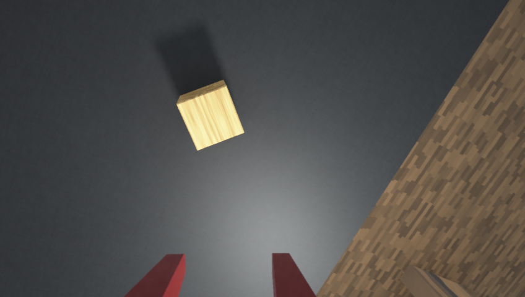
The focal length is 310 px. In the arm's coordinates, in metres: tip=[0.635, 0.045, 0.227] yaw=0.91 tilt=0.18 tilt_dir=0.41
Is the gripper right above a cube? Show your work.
Cube: pixel (210, 114)
Spot straight below the gripper: (212, 117)
Offset right in the image: about -0.002 m
Offset up in the image: about 0.003 m
Image right, in the arm's axes = (cos(yaw), sin(yaw)) = (cos(0.91), sin(0.91)) = (0.614, 0.790)
Image up, in the arm's axes = (-sin(yaw), cos(yaw)) = (-0.790, 0.614)
Move = offset right * image right + offset up * image up = -0.002 * (0.614, 0.790) + 0.003 * (-0.790, 0.614) = (-0.004, 0.000) m
Target = tip + move = (0.635, 0.045) + (-0.004, 0.000) = (0.631, 0.045) m
Length of the move = sqrt((-0.004)^2 + 0.000^2) = 0.004 m
Lined up (within 0.02 m)? 0.004 < 0.02, so yes
